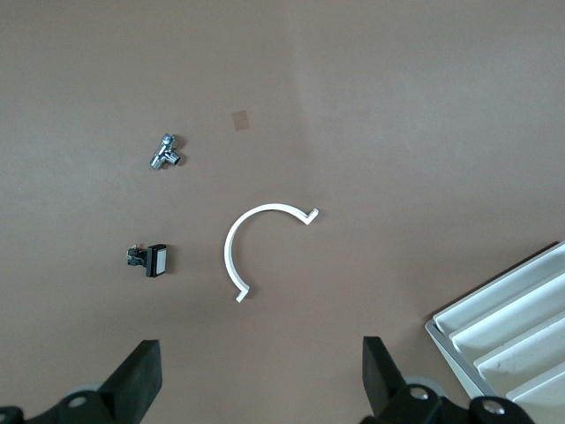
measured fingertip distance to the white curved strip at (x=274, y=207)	0.401 meters.
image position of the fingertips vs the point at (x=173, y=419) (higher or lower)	Higher.
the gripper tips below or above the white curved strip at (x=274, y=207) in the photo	Below.
